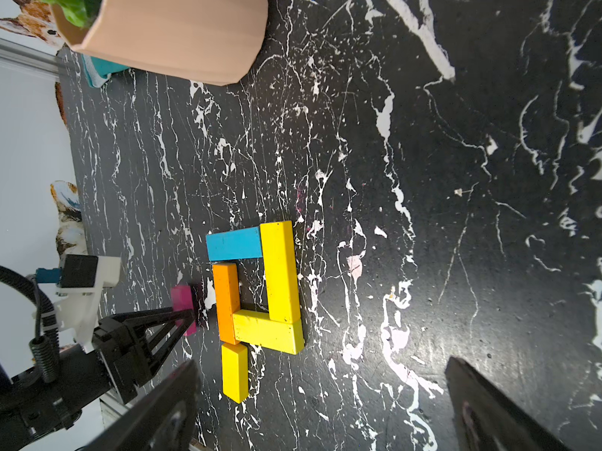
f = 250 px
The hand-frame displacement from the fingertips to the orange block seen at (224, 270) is 11.6 cm left, 7.9 cm down and 17.3 cm forward.
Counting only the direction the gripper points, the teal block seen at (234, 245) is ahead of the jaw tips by 17.3 cm.
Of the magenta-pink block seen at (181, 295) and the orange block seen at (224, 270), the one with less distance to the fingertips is the orange block.
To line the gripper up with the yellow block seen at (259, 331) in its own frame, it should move 7.1 cm left and 11.9 cm down.
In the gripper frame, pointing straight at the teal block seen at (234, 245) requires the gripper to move down.
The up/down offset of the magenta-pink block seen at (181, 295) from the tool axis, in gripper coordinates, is 13.6 cm down.
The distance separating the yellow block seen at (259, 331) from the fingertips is 18.8 cm.
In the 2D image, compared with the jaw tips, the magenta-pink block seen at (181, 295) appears higher.
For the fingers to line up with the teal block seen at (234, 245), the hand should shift 10.0 cm left.
